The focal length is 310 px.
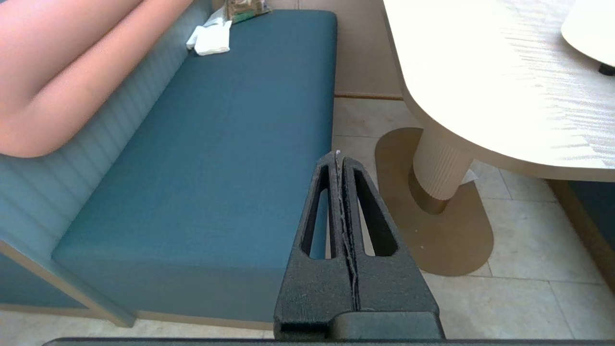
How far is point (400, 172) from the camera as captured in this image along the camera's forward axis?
1.33m

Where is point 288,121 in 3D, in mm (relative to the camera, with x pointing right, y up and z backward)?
(-52, 141, -818)

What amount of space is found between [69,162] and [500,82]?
76.2 centimetres

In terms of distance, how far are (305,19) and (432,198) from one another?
0.85 m

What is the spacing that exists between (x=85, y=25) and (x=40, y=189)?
0.30m

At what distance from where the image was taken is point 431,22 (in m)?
0.57

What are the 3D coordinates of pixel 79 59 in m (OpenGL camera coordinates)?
(-0.417, 0.213, -0.570)

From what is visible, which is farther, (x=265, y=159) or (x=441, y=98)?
(x=265, y=159)

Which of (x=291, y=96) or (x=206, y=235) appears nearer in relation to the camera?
(x=206, y=235)

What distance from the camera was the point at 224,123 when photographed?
0.82m

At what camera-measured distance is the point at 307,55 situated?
41.25 inches

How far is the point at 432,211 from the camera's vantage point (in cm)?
117.2

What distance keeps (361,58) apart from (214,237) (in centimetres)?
128.4

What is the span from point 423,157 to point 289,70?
1.763 feet

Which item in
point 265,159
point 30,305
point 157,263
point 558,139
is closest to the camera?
point 558,139

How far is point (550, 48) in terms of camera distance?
506mm

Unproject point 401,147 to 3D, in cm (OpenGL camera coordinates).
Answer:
(42.6, 13.2, -143.3)

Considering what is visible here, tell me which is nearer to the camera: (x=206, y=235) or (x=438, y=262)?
(x=206, y=235)

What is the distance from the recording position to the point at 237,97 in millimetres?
893

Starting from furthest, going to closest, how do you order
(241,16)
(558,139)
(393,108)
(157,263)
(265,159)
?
(393,108) > (241,16) > (265,159) > (157,263) > (558,139)

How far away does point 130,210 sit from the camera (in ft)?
2.07

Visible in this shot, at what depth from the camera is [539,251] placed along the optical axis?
1.11 metres

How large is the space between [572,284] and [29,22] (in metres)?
1.53
